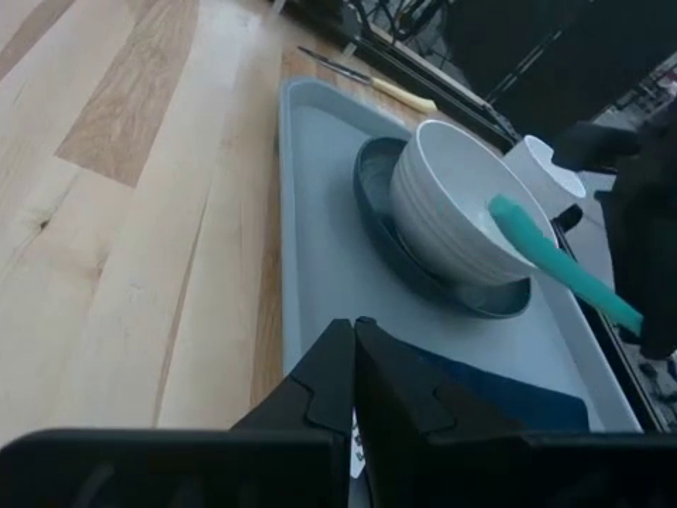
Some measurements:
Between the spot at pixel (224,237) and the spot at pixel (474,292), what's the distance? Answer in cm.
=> 21.6 cm.
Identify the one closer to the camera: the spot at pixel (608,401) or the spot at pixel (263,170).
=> The spot at pixel (263,170).
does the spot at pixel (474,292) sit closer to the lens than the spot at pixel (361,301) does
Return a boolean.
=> False
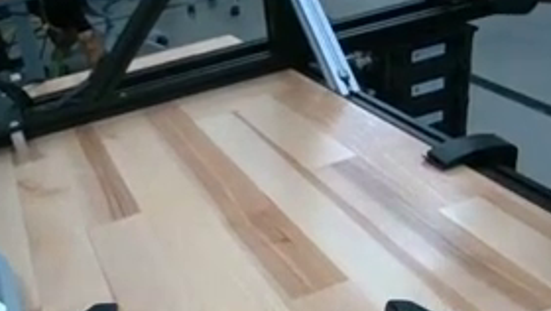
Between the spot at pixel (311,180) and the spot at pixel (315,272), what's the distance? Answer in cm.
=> 11.9 cm.
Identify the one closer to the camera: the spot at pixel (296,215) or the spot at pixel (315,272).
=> The spot at pixel (315,272).
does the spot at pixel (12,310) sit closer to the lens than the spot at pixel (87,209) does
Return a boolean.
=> True
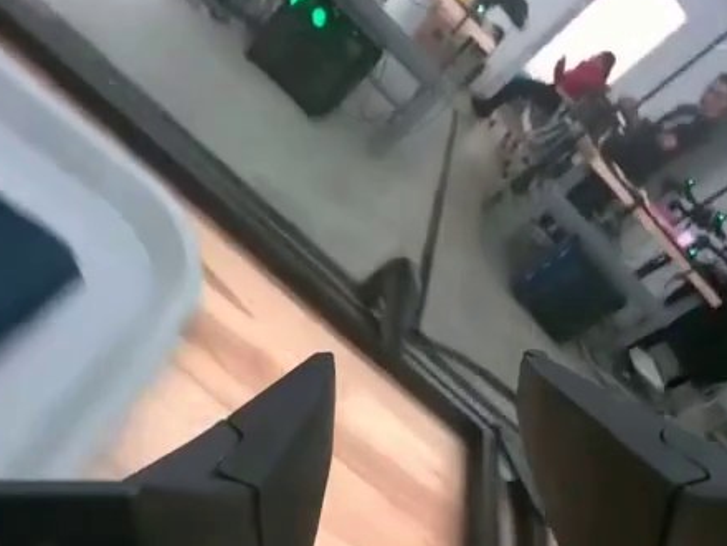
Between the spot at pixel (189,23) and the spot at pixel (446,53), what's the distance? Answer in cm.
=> 135.5 cm.
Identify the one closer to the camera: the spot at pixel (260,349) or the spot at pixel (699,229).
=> The spot at pixel (260,349).
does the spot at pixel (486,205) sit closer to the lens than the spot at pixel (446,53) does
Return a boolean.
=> False
